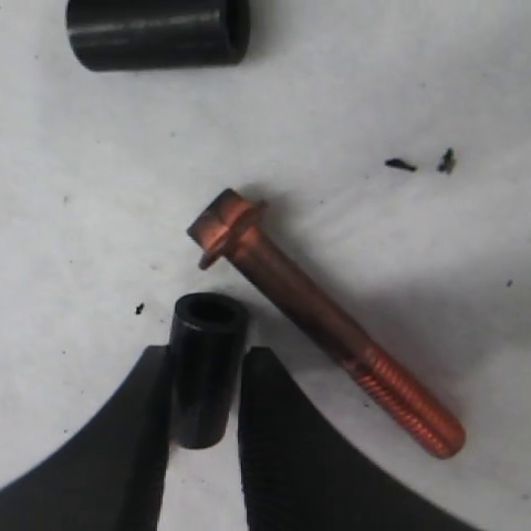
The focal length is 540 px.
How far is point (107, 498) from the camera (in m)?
0.061
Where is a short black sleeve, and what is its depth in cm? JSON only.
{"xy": [209, 332], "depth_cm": 11.0}
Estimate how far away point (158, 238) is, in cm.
13.8
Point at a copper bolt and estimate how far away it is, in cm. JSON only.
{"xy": [324, 332], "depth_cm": 11.4}
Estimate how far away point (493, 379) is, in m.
0.116
